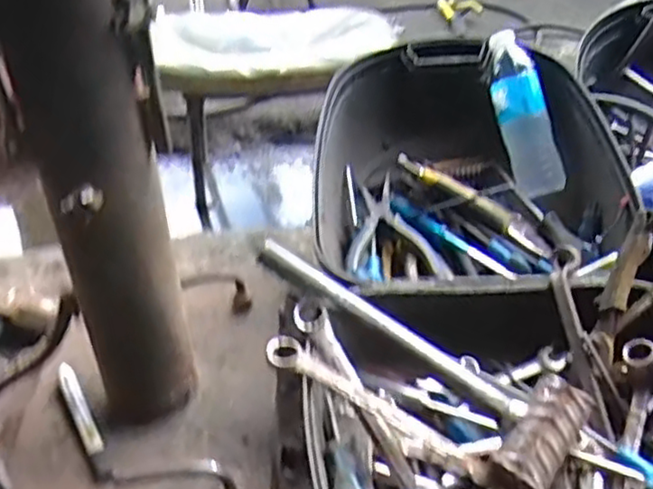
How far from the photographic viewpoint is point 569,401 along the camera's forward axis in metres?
0.596

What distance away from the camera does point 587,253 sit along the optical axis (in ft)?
2.549

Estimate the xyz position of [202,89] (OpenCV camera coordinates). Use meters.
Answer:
(-0.204, -0.255, 1.170)

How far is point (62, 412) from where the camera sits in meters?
0.699

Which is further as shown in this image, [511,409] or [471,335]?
[471,335]

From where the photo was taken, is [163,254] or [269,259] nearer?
[163,254]

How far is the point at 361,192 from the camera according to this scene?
0.924 m

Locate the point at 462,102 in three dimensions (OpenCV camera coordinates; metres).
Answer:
(0.181, -0.189, 0.934)

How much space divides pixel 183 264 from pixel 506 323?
1.619 ft

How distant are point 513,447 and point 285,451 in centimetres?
24.3

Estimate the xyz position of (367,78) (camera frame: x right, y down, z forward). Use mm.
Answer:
(53, -217, 922)

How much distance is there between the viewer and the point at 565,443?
1.893 feet

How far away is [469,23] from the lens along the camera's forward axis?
1.859 m

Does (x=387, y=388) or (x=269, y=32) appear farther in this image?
(x=269, y=32)

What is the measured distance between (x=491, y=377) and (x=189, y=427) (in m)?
0.298

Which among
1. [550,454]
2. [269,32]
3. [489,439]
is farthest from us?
[269,32]

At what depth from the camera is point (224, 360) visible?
2.487ft

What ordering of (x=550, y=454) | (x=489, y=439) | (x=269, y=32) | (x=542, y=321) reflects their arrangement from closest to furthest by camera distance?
(x=550, y=454) < (x=489, y=439) < (x=542, y=321) < (x=269, y=32)

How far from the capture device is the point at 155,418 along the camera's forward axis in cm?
68.2

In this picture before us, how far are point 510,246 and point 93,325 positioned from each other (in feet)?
1.579

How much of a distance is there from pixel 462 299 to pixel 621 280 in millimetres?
153

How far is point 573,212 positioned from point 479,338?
1.019 ft

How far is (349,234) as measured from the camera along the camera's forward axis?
0.879 metres
